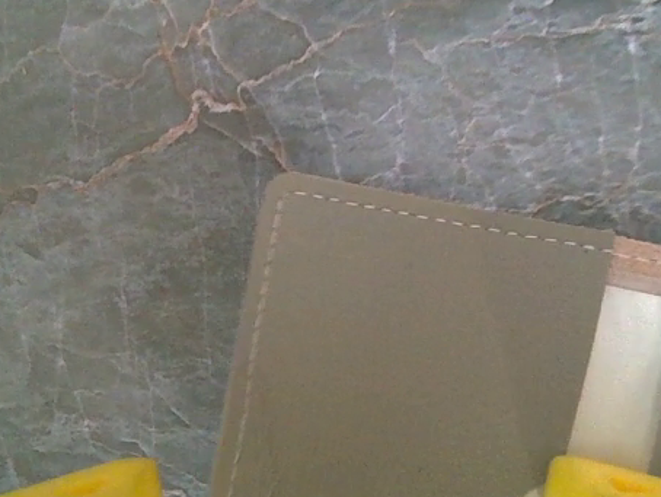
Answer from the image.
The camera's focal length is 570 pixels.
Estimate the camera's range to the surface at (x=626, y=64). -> 9.4 centimetres
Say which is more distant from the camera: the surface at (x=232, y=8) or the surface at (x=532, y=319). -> the surface at (x=232, y=8)
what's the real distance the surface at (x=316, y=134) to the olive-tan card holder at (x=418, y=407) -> 5.9 centimetres
